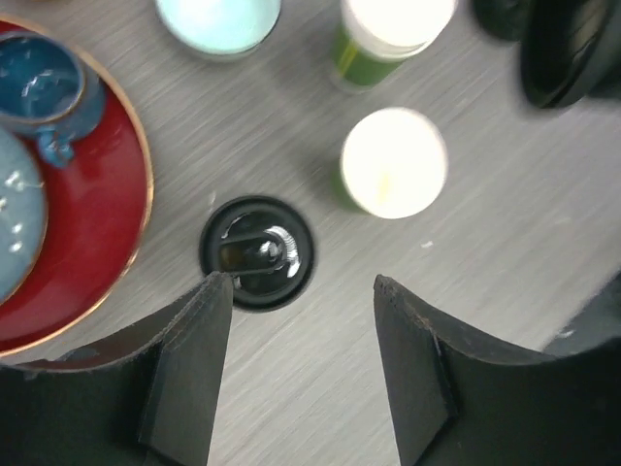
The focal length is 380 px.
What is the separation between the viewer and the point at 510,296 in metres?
0.455

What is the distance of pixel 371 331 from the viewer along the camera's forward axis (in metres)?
0.418

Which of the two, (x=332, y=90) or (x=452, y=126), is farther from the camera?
(x=452, y=126)

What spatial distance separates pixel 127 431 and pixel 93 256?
1.138 ft

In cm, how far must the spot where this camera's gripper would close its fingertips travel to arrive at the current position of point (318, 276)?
26.1

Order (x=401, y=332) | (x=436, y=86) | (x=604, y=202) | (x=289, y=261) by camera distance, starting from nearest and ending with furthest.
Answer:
(x=401, y=332), (x=289, y=261), (x=436, y=86), (x=604, y=202)

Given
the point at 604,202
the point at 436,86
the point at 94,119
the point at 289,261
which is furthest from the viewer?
the point at 604,202

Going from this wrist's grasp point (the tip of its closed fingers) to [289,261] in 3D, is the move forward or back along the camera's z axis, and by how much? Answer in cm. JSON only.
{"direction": "forward", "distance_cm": 13.1}

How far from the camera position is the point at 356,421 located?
1.343 feet

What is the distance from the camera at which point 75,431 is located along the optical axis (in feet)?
0.174

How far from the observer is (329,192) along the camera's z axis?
0.415 m

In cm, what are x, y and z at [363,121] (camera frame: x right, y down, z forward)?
(4.2, -9.2, 30.9)

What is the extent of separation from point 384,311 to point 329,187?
0.299 m

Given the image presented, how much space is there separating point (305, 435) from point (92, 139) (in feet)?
1.204

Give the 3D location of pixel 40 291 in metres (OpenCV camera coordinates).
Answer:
(-0.252, 0.053, 0.350)

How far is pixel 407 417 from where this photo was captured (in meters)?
0.101

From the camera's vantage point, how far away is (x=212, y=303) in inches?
4.51

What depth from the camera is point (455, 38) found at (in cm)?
45.6

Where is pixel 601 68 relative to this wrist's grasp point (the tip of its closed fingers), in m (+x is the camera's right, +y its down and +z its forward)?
(0.121, -0.086, 0.004)

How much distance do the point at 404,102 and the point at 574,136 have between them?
0.239m

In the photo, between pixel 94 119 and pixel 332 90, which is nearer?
pixel 94 119

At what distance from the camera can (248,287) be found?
0.273 m

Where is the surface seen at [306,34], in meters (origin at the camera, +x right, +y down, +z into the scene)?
(-0.006, -0.221, 0.418)

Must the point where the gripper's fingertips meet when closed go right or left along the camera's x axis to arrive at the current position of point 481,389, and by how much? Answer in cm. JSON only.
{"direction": "right", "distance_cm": 3.0}

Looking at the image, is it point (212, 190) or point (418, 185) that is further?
point (212, 190)

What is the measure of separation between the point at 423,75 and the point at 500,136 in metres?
0.121

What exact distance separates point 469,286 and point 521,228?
0.333ft
